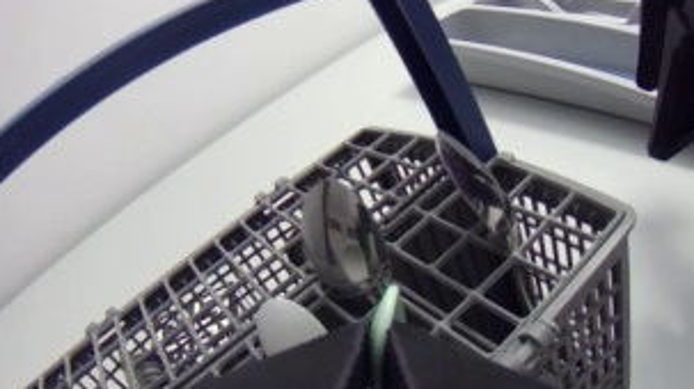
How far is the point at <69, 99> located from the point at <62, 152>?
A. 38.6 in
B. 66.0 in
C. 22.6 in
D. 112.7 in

C.

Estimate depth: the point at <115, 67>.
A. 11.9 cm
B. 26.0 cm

A.

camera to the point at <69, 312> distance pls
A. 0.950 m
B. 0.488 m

B.

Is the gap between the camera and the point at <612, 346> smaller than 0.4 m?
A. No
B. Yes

B.

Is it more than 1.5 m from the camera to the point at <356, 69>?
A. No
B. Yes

A.

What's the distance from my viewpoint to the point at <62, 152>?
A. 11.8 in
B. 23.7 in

B.

